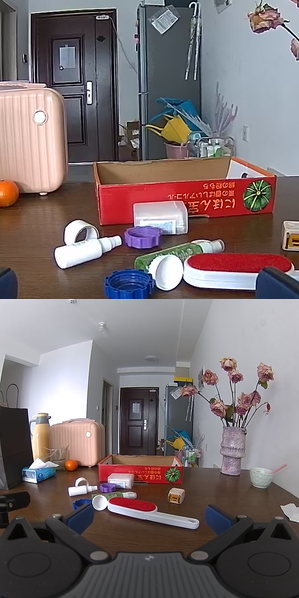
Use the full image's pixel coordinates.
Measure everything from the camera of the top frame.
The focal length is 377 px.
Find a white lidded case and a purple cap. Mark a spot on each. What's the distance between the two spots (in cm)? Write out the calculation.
White lidded case: at (159, 218), depth ≈ 57.2 cm
Purple cap: at (140, 238), depth ≈ 54.5 cm
Offset across the image ≈ 4.0 cm
Depth offset = 57.2 - 54.5 = 2.7 cm
Straight-line distance = sqrt(offset across the image^2 + depth offset^2) = sqrt(4.0^2 + 2.7^2) = 4.8 cm
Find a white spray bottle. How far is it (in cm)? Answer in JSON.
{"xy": [84, 253], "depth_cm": 48.0}
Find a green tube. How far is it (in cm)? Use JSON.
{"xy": [174, 251], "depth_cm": 44.9}
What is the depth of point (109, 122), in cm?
504.6
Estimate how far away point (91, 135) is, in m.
5.07
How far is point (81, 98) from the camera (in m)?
4.94
